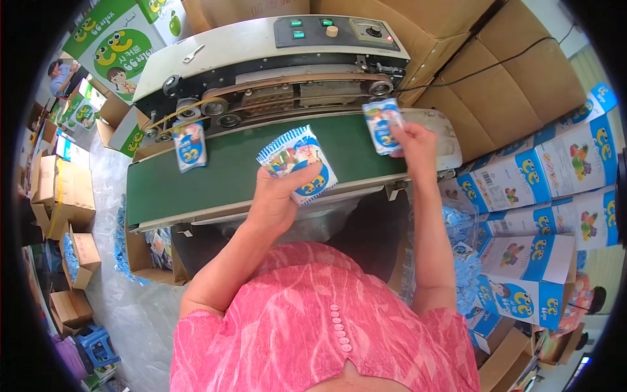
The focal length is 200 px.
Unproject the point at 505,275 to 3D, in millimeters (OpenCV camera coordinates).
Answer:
(691, 299, 497)

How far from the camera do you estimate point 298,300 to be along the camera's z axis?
24.1 centimetres

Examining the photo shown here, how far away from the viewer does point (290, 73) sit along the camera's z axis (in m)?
0.284

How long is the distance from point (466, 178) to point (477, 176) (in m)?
0.080

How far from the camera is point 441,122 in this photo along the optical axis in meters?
0.415

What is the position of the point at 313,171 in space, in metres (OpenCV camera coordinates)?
(-0.017, -0.035, 0.258)

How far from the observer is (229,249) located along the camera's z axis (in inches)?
10.10

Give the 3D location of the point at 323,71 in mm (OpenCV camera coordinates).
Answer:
(-5, -216, 295)

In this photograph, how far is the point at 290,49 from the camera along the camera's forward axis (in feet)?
0.845

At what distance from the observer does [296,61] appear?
0.278m

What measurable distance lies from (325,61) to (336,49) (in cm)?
3.1

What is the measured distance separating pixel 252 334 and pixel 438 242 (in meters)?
0.304

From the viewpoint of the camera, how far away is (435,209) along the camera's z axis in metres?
0.297

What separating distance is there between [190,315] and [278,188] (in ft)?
0.740

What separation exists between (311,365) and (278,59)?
41.1 centimetres

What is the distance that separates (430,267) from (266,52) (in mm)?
445

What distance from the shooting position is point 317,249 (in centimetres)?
37.5

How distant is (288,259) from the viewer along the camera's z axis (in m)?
0.340
